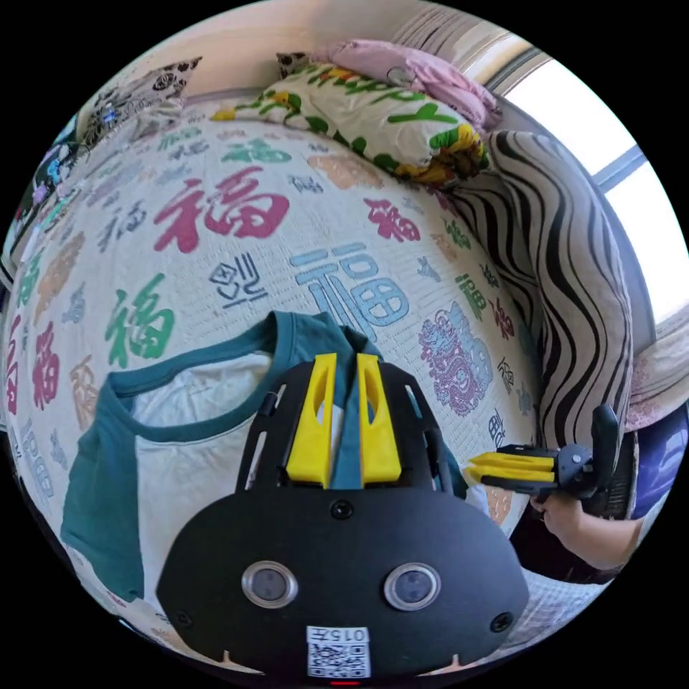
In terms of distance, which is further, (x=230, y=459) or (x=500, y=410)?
(x=500, y=410)

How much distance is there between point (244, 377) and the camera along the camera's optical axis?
16.7cm

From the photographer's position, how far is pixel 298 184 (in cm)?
26.0

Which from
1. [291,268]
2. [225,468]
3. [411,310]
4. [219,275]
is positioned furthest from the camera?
[411,310]

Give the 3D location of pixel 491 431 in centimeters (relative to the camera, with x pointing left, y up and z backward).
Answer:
(-24.0, -13.3, -27.0)

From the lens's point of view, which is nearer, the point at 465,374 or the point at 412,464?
the point at 412,464

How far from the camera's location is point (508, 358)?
355mm

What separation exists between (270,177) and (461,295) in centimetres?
39.6

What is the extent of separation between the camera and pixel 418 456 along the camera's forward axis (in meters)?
0.065

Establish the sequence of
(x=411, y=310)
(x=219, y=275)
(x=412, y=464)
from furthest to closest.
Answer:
(x=411, y=310)
(x=219, y=275)
(x=412, y=464)

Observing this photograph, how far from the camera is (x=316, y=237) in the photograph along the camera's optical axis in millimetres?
239

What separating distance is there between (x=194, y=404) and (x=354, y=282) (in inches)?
8.56

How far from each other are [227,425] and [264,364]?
6.5cm

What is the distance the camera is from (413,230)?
0.334 m

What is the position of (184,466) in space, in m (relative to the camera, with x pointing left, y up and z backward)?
(0.143, -0.101, -0.125)

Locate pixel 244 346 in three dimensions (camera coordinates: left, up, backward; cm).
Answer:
(9.5, 0.5, -17.2)

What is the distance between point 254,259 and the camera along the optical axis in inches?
7.84

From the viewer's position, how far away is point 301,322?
0.183 meters

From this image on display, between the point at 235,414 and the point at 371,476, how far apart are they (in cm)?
14.1

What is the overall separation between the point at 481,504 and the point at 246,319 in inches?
16.37

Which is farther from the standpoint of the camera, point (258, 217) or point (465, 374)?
point (465, 374)

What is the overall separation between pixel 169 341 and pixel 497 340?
524 millimetres

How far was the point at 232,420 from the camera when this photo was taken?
152 millimetres
